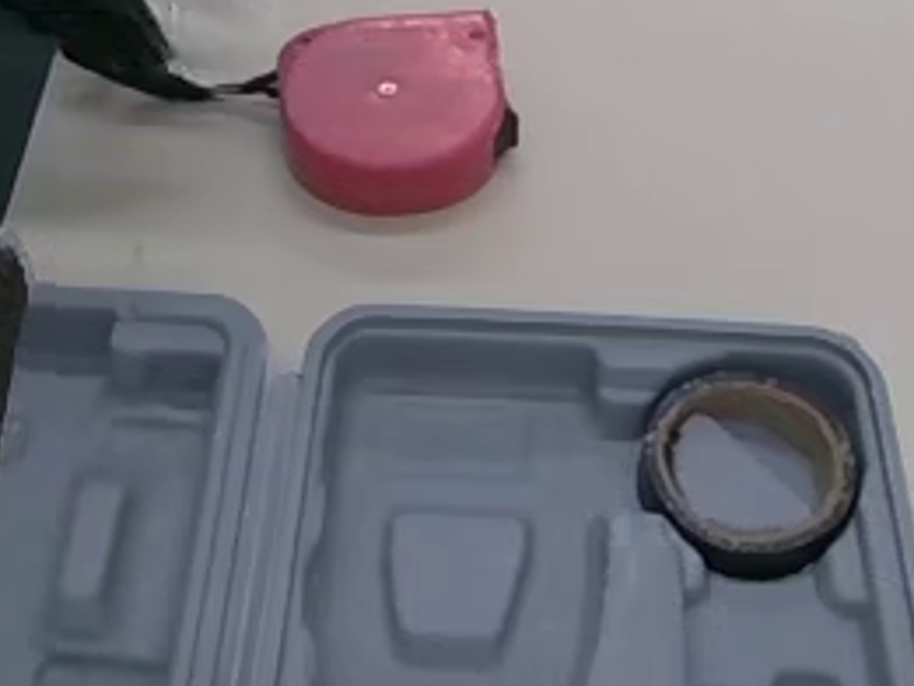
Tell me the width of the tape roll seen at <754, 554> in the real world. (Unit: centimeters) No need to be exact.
4 centimeters
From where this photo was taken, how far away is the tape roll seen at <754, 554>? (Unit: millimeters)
262 millimeters
